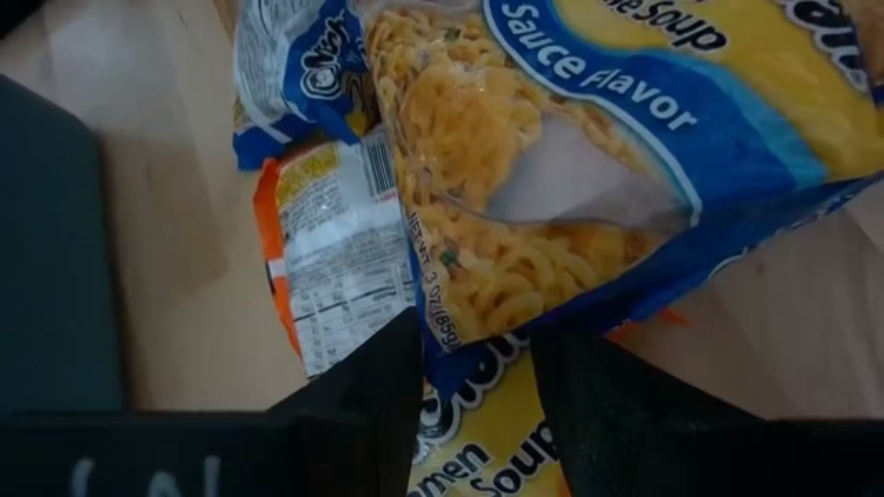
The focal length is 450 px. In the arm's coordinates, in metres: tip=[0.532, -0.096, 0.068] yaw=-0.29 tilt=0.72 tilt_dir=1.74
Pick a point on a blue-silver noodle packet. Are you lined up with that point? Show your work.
Blue-silver noodle packet: at (305, 95)
Where the gripper would land if it went straight down: (486, 330)
Gap right in the picture ≈ -0.056 m
Gap up in the picture ≈ 0.076 m
Picture right, in the arm's axes = (cos(yaw), sin(yaw)) = (cos(-0.29), sin(-0.29)) = (0.958, -0.286)
Picture up, in the arm's axes = (-sin(yaw), cos(yaw)) = (0.286, 0.958)
Move = gap right * picture right + gap up * picture up = -0.056 * (0.958, -0.286) + 0.076 * (0.286, 0.958) = (-0.032, 0.089) m
Goal = tip + move = (0.532, -0.096) + (-0.032, 0.089) = (0.500, -0.007) m
Length of the move = sqrt((-0.032)^2 + 0.089^2) = 0.095 m
Lined up (within 0.02 m)? 0.095 >= 0.02, so no
